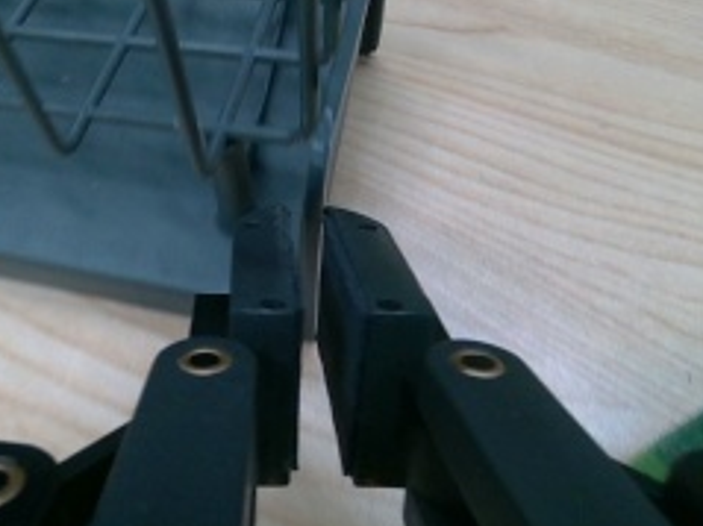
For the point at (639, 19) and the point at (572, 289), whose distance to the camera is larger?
the point at (639, 19)

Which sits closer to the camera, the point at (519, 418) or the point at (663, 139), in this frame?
the point at (519, 418)

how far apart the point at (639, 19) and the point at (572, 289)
approximately 9.7 cm

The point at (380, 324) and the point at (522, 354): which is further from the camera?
the point at (522, 354)

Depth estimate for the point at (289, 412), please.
approximately 7.7 cm

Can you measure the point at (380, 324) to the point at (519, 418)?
approximately 1.8 cm

